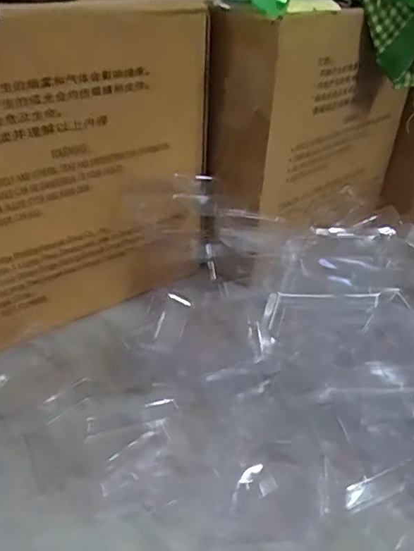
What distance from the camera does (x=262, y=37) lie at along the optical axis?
0.47 metres

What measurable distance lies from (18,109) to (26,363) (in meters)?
0.21

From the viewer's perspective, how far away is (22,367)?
0.48 m

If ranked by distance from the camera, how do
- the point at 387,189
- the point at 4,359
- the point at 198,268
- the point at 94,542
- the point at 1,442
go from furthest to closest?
the point at 387,189 > the point at 198,268 > the point at 4,359 > the point at 1,442 > the point at 94,542

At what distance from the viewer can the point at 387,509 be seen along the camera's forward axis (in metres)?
0.37

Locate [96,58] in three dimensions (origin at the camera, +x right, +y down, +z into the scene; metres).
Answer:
(-0.085, -0.168, 0.438)

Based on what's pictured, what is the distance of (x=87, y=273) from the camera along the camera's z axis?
0.53m

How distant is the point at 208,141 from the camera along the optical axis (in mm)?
540

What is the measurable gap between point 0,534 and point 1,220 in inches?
9.09

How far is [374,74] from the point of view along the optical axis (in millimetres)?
587

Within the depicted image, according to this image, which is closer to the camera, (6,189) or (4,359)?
(6,189)

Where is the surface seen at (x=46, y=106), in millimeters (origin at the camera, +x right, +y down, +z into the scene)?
(-120, -128, 429)

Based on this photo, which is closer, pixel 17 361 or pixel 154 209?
pixel 17 361

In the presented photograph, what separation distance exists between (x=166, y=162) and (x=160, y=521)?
31.5 centimetres

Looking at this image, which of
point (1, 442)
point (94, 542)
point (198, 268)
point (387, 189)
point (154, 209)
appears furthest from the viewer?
point (387, 189)

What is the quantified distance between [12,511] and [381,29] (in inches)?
20.58

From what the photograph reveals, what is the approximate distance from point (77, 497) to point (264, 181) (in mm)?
320

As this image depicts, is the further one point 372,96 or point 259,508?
point 372,96

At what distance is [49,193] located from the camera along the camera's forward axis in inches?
18.34

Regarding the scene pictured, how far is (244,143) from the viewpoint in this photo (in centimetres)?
52.5

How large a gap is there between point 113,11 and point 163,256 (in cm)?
23.6

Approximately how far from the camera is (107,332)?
1.707 ft

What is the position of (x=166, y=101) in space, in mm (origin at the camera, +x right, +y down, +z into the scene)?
(-34, -154, 494)
